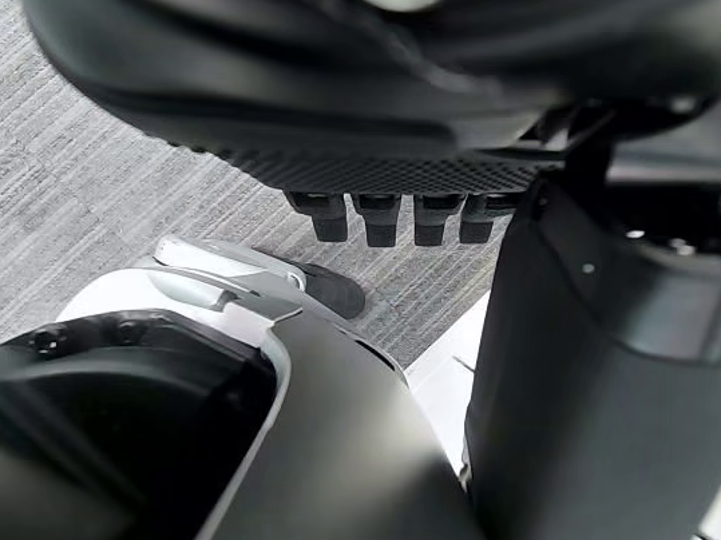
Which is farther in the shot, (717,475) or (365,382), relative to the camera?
(365,382)

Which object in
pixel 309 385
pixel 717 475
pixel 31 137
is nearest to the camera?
pixel 717 475

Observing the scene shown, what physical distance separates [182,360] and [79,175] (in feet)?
2.039

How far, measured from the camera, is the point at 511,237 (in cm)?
6.4

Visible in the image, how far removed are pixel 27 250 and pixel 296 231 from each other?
14.01 inches

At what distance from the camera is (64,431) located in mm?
73

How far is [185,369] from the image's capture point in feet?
0.314

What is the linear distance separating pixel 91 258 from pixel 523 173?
671 millimetres

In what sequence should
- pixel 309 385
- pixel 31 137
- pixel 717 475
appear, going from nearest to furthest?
pixel 717 475, pixel 309 385, pixel 31 137

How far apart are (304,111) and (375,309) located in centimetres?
58.4

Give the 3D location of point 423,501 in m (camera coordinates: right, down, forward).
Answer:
(0.010, 0.038, 0.063)

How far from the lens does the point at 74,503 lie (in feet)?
0.216

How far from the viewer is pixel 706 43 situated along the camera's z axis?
0.124ft

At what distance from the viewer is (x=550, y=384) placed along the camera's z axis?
52 millimetres

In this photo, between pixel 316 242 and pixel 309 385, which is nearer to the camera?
pixel 309 385

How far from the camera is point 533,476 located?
0.057 meters

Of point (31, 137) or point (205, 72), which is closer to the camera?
point (205, 72)

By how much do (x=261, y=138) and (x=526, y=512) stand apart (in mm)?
68

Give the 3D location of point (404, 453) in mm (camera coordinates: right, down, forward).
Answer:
(8, 33, 70)

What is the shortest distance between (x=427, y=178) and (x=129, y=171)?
2.074 ft

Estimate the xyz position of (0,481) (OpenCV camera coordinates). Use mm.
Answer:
(-55, 33, 66)

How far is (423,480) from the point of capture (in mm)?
67

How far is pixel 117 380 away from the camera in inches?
3.30
